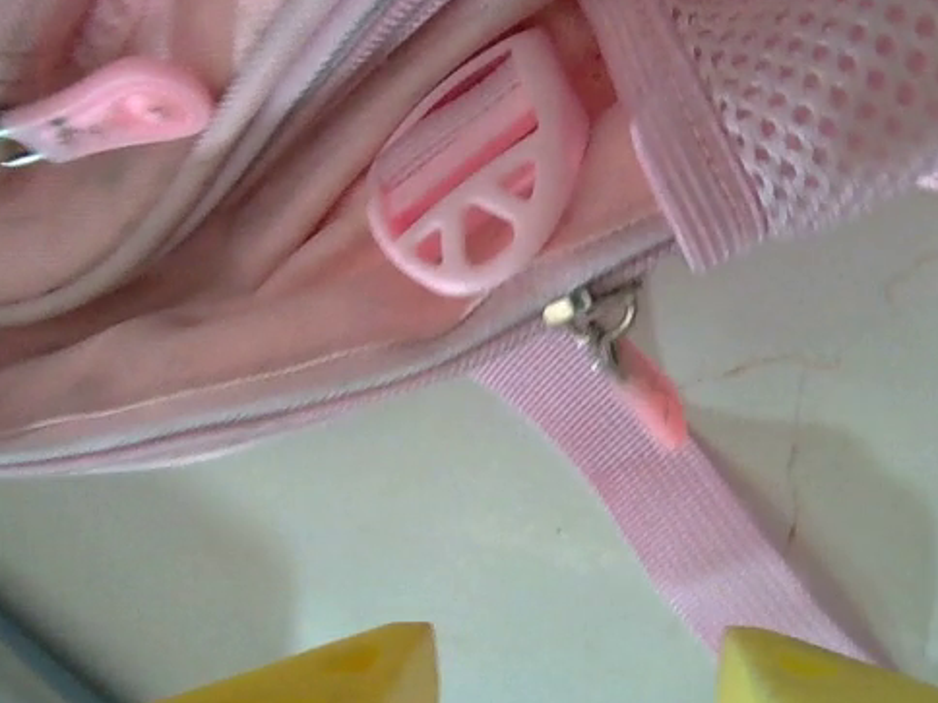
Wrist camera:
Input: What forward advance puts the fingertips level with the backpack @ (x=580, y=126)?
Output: 1.6 in
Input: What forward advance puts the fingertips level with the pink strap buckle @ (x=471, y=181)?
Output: 1.4 in
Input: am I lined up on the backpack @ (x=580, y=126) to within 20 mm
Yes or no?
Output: No
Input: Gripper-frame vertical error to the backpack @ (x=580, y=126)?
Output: Up: 2.3 in
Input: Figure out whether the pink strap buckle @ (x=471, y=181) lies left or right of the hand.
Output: Left
